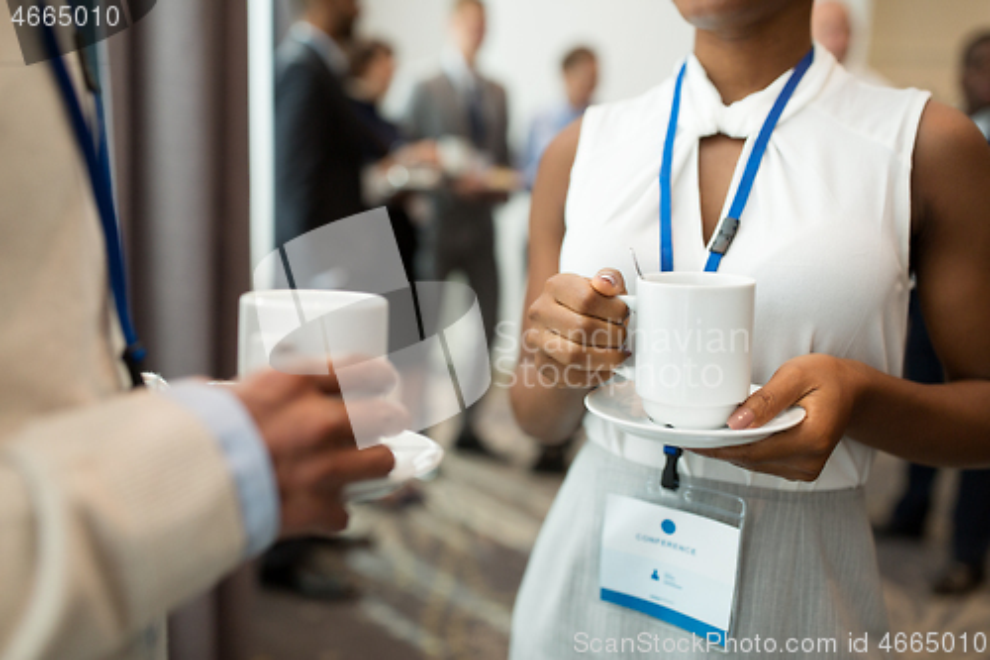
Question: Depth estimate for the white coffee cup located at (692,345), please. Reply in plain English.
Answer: Close to 0.641 metres.

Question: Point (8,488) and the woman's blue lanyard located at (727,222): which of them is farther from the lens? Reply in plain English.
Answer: The farther one is the woman's blue lanyard located at (727,222).

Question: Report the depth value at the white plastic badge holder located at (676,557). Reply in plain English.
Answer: The camera is 0.746 metres from the white plastic badge holder located at (676,557).

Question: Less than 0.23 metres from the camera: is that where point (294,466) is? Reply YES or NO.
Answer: NO.

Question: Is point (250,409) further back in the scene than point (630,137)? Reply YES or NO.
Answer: NO.

